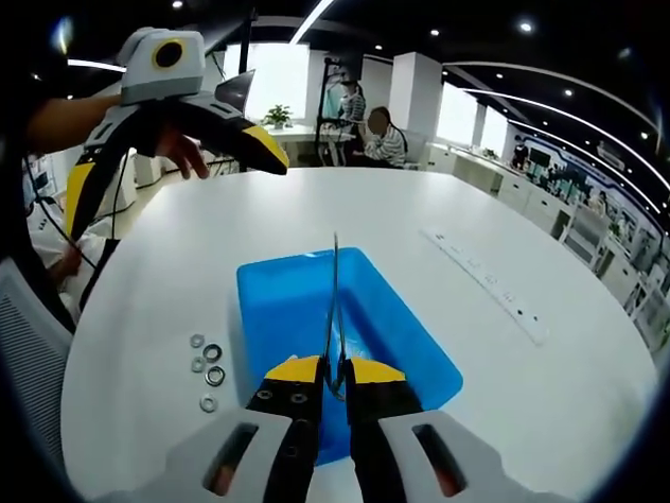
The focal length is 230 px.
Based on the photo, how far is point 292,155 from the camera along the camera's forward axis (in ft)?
8.642

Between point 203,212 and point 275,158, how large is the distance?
33.3 centimetres

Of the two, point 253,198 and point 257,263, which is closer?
point 257,263

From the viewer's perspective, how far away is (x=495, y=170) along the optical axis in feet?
6.829

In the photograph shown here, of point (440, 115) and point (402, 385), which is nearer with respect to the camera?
point (402, 385)

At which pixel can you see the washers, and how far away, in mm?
[214,377], 145 mm

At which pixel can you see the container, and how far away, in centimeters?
[399,342], 16.8 centimeters

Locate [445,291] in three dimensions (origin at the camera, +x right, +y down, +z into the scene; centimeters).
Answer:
(14.3, 5.1, 26.1)

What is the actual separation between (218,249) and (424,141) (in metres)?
2.490

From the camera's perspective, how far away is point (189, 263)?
0.857ft

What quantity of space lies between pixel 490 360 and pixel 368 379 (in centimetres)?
18.4

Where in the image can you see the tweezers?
(336, 285)

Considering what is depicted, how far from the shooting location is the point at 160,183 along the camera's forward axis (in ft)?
9.396

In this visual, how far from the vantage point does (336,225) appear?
37.8 cm

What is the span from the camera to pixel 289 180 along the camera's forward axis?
57.3 cm

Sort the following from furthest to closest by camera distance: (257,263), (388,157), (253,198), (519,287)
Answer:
(388,157), (253,198), (519,287), (257,263)

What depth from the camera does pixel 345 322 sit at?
21.0cm

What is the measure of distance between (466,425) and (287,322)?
192 mm

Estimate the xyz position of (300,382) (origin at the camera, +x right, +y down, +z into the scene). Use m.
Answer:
(-0.014, 0.052, 0.077)

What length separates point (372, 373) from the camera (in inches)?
3.38
